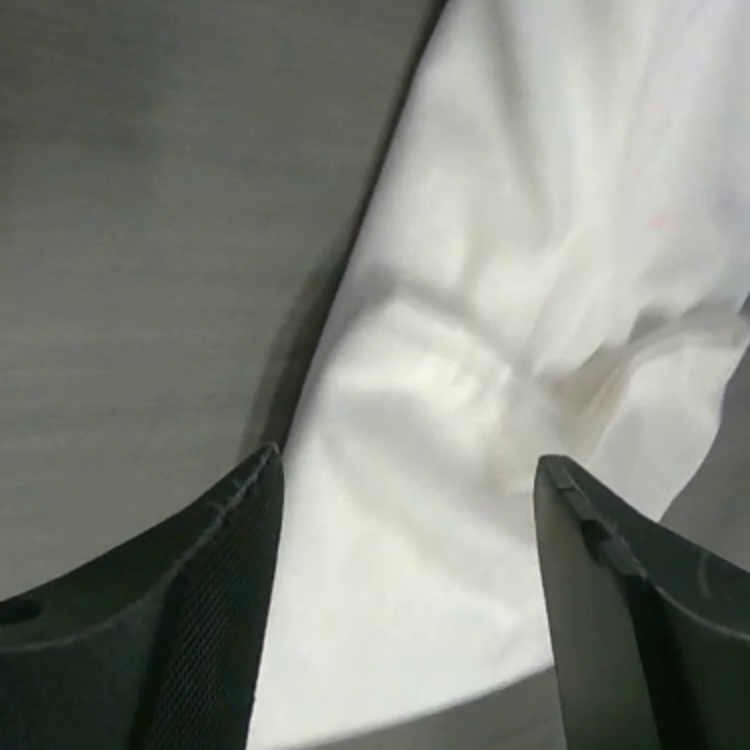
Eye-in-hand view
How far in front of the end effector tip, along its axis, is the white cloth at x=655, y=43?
around 12.3 centimetres

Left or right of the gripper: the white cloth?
right

